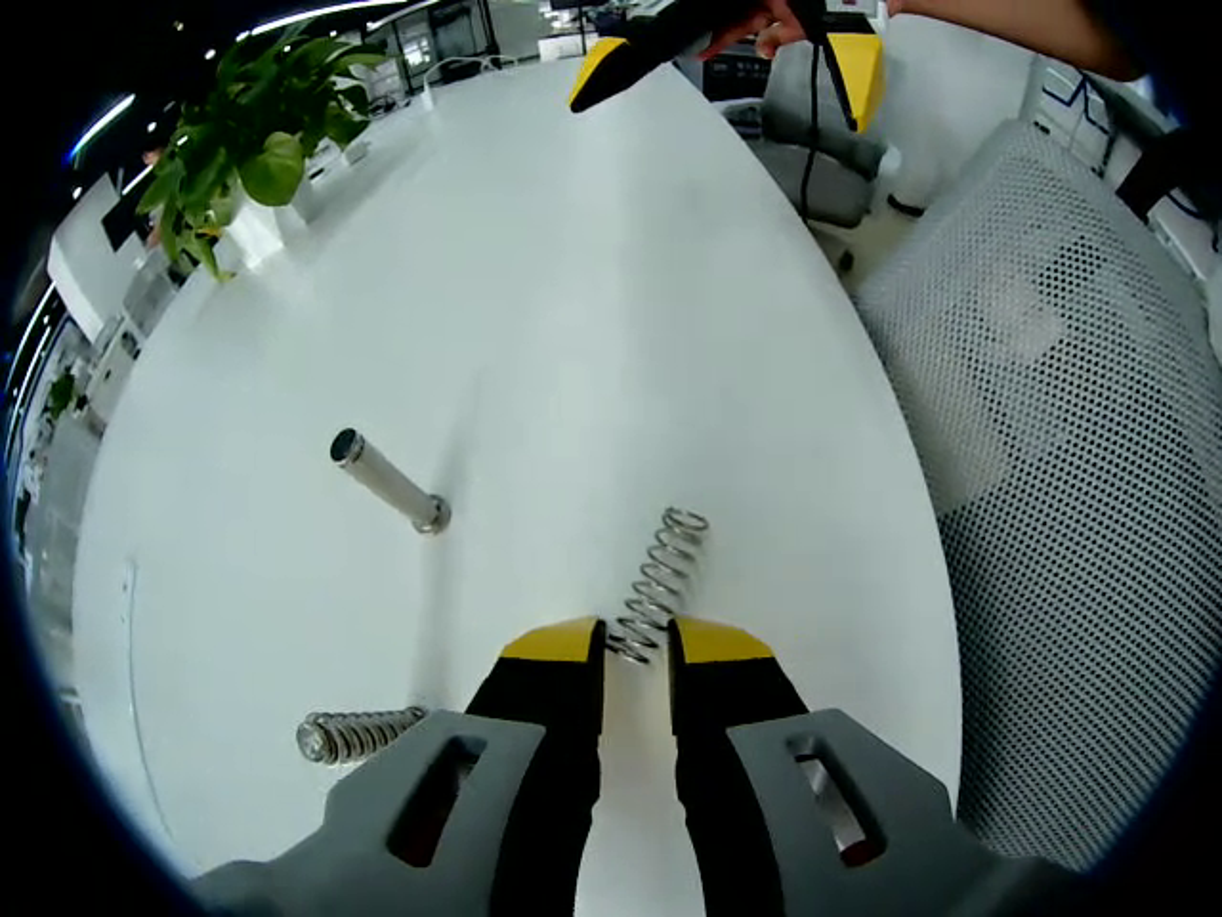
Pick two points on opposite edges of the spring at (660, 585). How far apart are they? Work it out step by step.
Actual span ≈ 1.5 cm
Endpoints: (642, 577), (684, 597)
Apparent span = √((684 - 642)² + (597 - 577)²) = 47 px
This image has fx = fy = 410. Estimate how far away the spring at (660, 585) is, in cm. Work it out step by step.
Depth = focal length × actual span / apparent span = 410 × 1.5 / 47 = 13.1 cm
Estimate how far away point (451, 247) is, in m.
0.237
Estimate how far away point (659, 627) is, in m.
0.122
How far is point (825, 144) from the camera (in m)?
1.027
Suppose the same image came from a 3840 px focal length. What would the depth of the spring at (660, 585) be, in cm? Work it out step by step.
Depth = focal length × actual span / apparent span = 3840 × 1.5 / 47 = 122.6 cm
